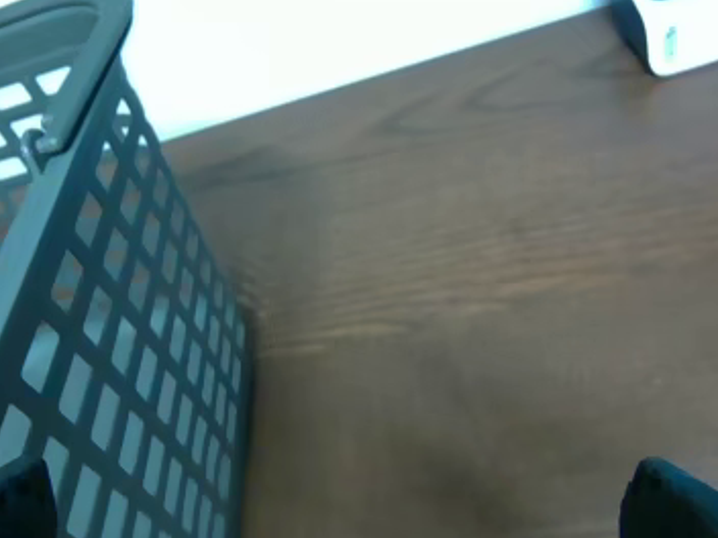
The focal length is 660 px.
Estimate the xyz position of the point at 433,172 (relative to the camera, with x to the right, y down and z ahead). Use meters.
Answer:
(0.066, -0.086, 0.591)

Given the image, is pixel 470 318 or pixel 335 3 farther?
pixel 335 3

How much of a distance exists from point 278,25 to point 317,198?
0.200 m

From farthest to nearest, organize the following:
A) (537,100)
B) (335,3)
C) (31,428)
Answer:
(335,3), (537,100), (31,428)

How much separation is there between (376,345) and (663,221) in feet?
0.742

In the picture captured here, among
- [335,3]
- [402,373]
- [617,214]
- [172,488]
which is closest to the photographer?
[172,488]

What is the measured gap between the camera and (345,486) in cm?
42.3

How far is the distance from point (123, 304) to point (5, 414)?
0.104 m

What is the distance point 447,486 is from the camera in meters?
0.405

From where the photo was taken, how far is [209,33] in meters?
0.678

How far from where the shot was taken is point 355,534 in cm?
40.1

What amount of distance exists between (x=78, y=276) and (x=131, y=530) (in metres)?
0.109

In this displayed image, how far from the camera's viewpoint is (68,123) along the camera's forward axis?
254 mm

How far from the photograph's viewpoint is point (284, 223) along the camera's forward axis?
60.6cm

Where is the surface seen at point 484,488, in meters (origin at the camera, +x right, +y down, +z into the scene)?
(0.074, 0.130, 0.397)

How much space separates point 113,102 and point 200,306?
13.1 cm

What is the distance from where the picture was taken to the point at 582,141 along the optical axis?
560mm

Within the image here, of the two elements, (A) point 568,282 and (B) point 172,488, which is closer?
(B) point 172,488

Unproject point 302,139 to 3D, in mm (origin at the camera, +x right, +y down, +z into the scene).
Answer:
(-58, -134, 683)

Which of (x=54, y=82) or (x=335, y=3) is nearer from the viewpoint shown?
(x=54, y=82)

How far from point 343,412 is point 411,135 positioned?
29.1 centimetres

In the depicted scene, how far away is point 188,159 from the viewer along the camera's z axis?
72.2 cm

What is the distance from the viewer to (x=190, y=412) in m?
0.353
